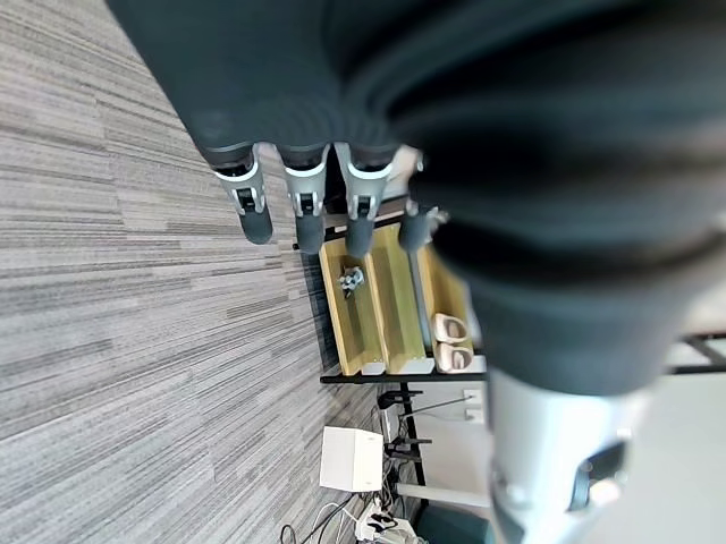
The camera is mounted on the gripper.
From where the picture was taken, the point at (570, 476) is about 6 centimetres away.
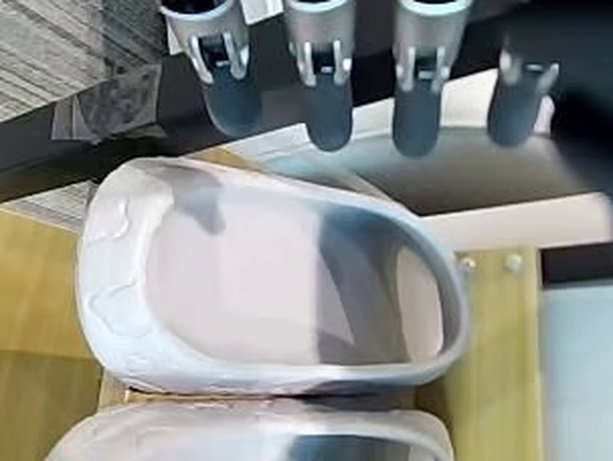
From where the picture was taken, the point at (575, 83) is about 6 centimetres away.
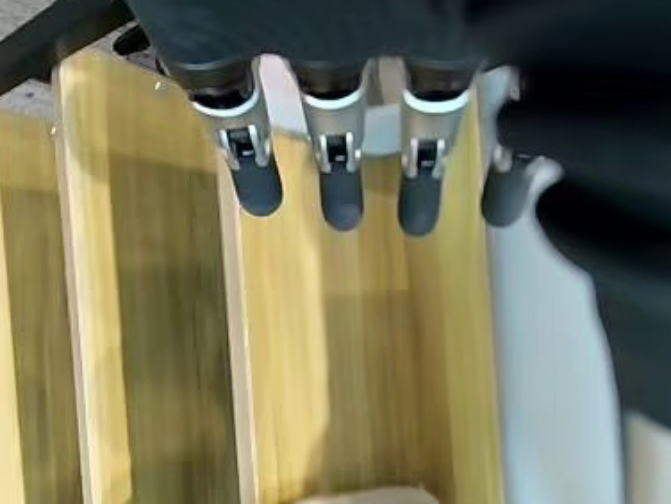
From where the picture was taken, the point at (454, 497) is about 47 centimetres away.
